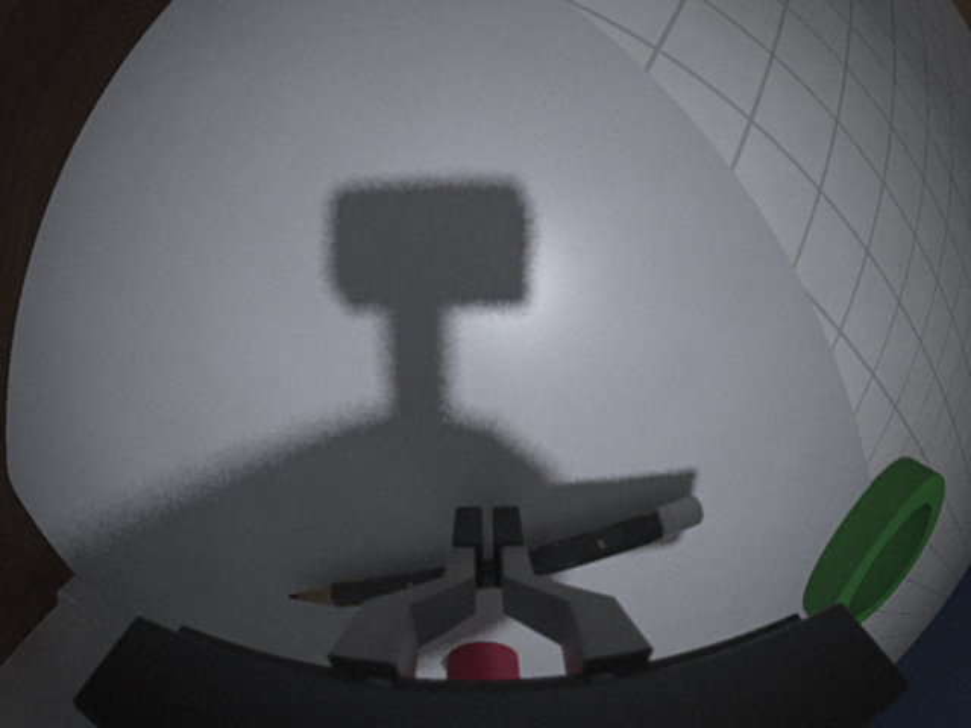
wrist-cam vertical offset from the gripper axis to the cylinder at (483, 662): down: 6.6 centimetres
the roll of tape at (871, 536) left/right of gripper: right
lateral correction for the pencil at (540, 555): right
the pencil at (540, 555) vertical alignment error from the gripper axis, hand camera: down: 1.3 centimetres
